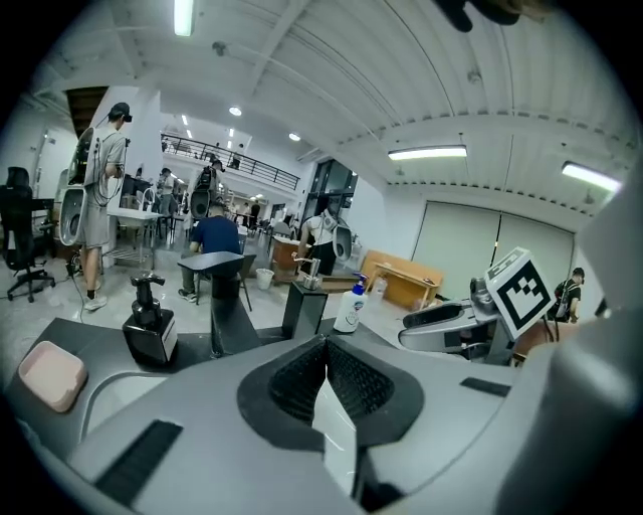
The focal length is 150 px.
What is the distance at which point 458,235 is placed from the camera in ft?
8.625

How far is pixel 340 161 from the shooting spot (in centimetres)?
278.6

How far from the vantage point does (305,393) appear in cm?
7.9

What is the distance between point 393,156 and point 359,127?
2.431 ft

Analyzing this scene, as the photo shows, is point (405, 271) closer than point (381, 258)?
Yes

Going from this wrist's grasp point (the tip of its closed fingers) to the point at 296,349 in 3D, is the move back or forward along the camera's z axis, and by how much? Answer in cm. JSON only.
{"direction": "back", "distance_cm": 2.3}

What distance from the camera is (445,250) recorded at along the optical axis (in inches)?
110.83

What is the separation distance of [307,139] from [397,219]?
2.760 meters

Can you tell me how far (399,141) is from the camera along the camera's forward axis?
1.876 metres

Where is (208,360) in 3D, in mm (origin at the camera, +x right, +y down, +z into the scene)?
(-198, 168, 194)

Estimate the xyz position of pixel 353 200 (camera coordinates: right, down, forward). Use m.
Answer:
(0.911, -1.961, 4.628)

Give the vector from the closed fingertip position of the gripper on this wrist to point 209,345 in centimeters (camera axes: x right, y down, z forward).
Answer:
(-22.2, 10.2, 11.2)

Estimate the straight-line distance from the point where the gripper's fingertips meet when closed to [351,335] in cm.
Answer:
33.6

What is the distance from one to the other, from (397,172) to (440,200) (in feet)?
4.520

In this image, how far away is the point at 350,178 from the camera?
16.958 feet

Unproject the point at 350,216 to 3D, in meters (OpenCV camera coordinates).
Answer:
(0.807, -1.431, 4.675)

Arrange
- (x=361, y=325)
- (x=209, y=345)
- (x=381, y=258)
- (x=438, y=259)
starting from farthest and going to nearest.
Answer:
(x=381, y=258), (x=438, y=259), (x=361, y=325), (x=209, y=345)

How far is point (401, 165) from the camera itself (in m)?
2.655

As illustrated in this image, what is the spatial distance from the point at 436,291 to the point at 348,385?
3.644 meters

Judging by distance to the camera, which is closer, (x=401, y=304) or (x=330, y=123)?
(x=330, y=123)

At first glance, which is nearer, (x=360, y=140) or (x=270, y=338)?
(x=270, y=338)

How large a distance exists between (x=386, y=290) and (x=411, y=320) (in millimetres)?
3546

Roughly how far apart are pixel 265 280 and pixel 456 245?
377.9 cm

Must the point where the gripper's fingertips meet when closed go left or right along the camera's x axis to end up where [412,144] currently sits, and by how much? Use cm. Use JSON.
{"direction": "right", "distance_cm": 138.1}

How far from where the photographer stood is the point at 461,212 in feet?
8.459

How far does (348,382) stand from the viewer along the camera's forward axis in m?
0.080

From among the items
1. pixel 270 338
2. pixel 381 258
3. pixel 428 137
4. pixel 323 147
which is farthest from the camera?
pixel 381 258
